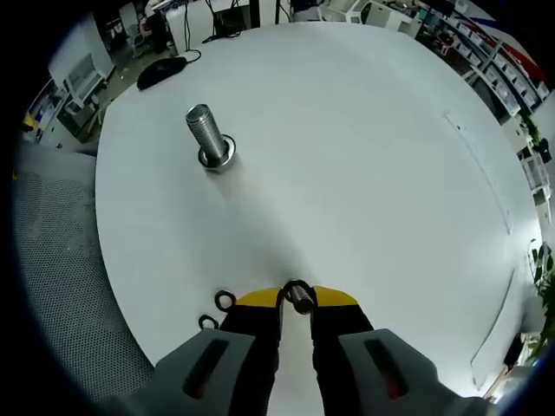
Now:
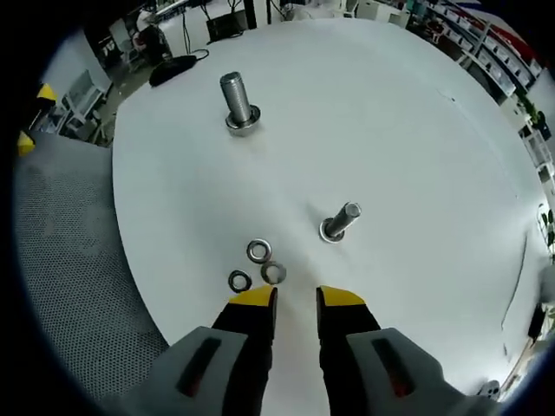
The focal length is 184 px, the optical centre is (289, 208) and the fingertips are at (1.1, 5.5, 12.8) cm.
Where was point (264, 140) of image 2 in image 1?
[241, 176]
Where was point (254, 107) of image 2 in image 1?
[229, 139]
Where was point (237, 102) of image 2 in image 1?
[208, 139]
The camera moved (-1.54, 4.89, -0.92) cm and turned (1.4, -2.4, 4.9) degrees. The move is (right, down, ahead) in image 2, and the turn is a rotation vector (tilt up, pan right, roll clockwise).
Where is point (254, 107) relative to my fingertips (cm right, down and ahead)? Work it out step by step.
Same point in image 1: (229, 139)
Lens distortion: too large to triangulate
Estimated depth ≈ 16.6 cm
Right of the camera ≈ -3.6 cm
Down from the camera ≈ -10.3 cm
Offset = (right, down, depth) − fingertips = (-3.6, -10.3, 16.6) − (1.1, 5.5, 12.8) = (-4.7, -15.8, 3.8) cm
Between the fingers? no
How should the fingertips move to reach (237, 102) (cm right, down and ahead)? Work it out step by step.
Same point in image 1: (208, 139)
Lens distortion: too large to triangulate
Estimated depth ≈ 13.8 cm
Right of the camera ≈ -4.6 cm
Down from the camera ≈ -9.3 cm
Offset = (right, down, depth) − fingertips = (-4.6, -9.3, 13.8) − (1.1, 5.5, 12.8) = (-5.7, -14.8, 1.0) cm
Between the fingers? no
